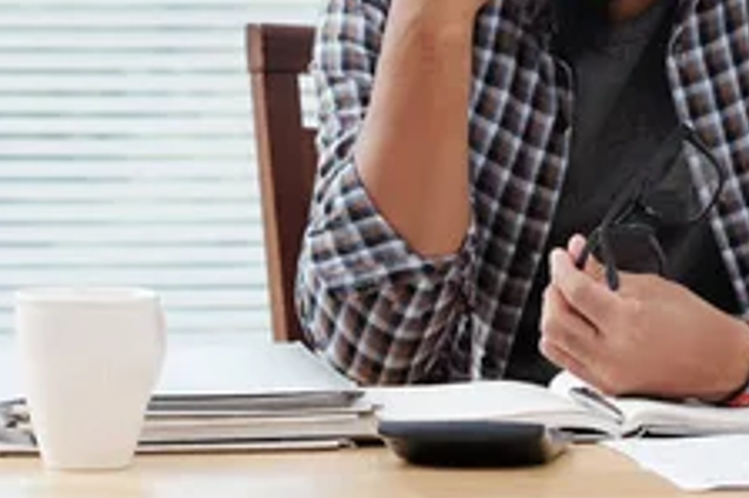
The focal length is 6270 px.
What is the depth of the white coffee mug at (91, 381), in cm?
393.1
